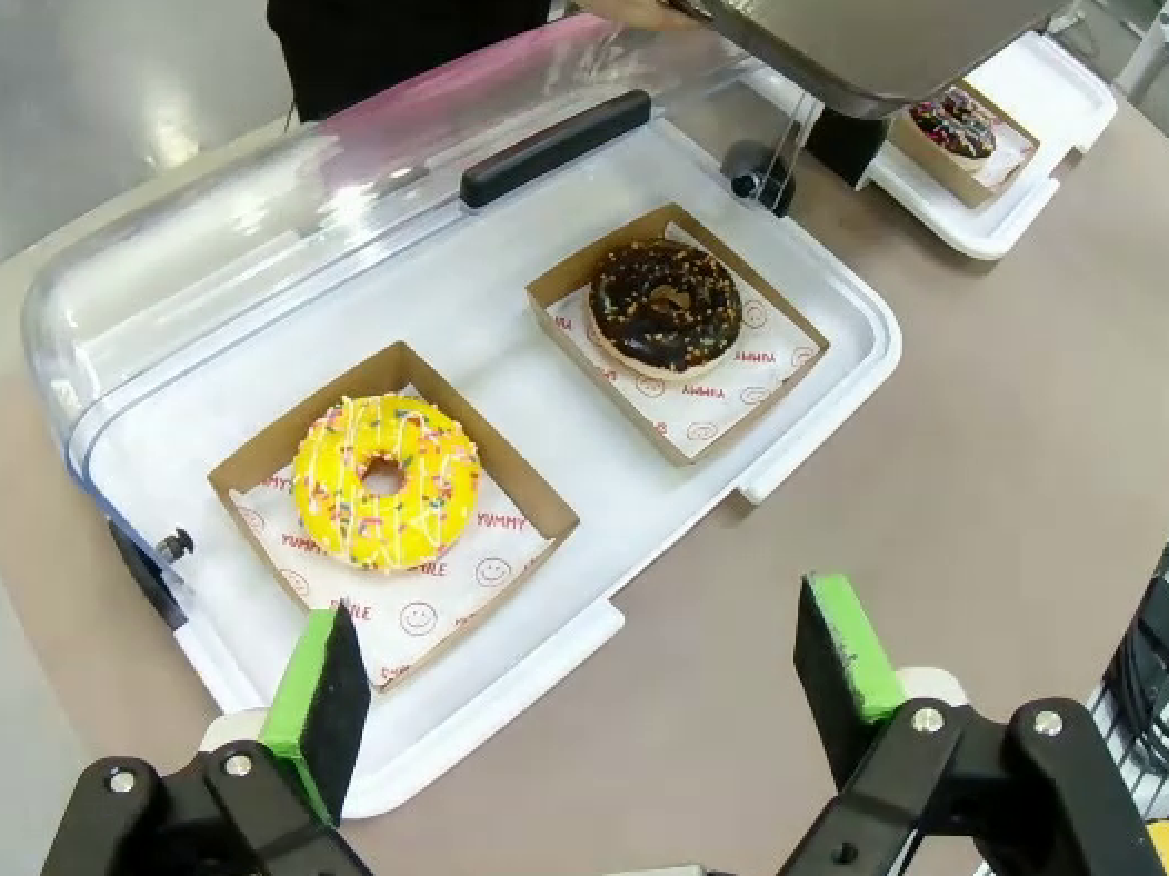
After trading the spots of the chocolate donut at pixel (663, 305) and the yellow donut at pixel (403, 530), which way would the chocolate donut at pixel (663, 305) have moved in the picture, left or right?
Left.

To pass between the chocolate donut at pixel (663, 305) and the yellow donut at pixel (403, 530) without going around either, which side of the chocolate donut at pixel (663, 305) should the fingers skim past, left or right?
Left.

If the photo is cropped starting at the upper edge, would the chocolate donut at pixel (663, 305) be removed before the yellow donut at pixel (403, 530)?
Yes.

